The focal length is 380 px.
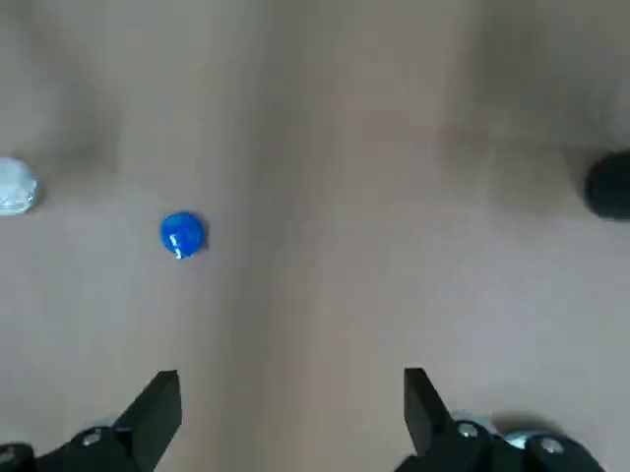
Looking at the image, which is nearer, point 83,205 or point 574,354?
point 574,354

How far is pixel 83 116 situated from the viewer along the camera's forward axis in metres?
0.571

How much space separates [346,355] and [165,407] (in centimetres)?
47.7

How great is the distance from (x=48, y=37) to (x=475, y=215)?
2.226ft

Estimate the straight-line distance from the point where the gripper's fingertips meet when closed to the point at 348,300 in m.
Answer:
0.418

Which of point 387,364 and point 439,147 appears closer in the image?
point 439,147

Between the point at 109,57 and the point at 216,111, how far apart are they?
17.9 cm

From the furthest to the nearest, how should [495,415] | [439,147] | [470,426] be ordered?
[495,415], [439,147], [470,426]

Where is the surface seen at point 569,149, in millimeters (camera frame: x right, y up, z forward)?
(346, 120, 517)

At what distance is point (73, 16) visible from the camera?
0.556m

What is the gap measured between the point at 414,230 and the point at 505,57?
26.2 centimetres

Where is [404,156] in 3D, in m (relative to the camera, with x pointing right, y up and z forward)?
(0.124, 0.114, 0.537)

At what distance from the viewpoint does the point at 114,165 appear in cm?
57.4

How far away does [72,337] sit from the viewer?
0.610 metres

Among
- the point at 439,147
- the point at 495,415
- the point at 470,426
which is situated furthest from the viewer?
the point at 495,415

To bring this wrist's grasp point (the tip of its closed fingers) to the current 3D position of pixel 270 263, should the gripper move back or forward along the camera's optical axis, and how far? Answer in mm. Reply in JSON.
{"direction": "forward", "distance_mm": 415}

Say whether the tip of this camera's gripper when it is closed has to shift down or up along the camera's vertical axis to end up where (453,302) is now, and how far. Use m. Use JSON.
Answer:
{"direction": "down", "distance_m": 0.040}

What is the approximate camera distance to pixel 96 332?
60.6 cm

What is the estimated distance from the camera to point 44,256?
23.60 inches

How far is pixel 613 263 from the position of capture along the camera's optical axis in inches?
20.88

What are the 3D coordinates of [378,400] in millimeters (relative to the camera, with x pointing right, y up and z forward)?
(95, -250, 581)

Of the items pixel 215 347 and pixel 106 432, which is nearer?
pixel 106 432

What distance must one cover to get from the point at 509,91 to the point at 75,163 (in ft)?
2.102

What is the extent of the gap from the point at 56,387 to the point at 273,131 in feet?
1.798

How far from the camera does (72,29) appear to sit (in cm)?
55.9

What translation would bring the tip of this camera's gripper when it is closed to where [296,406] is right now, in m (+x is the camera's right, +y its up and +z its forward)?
(-0.022, -0.210, 0.438)

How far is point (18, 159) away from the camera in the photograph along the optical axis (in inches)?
23.03
